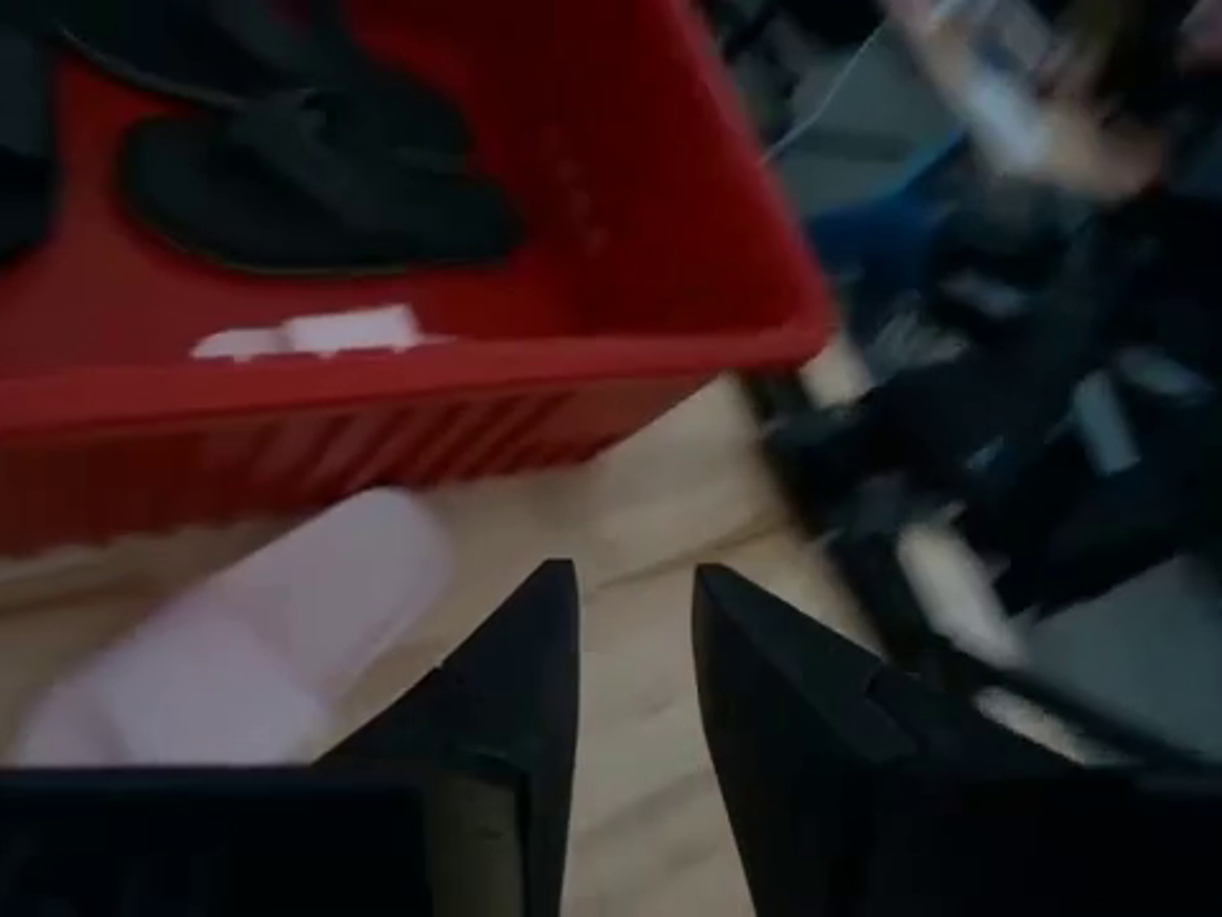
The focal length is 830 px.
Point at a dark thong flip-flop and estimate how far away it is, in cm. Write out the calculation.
Position in the image: (268, 189)
Endpoints: (123, 187), (482, 178)
Size in pixels = sqrt((482 - 123)^2 + (187 - 178)^2) = 359 px
True size ≈ 25.4 cm
Depth = focal length * true size / size in pixels = 830 * 25.4 / 359 = 58.7 cm
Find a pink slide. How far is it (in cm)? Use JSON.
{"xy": [217, 686], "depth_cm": 36.9}
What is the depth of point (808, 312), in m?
0.484
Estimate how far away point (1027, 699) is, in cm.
59.9
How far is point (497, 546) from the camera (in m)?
0.546
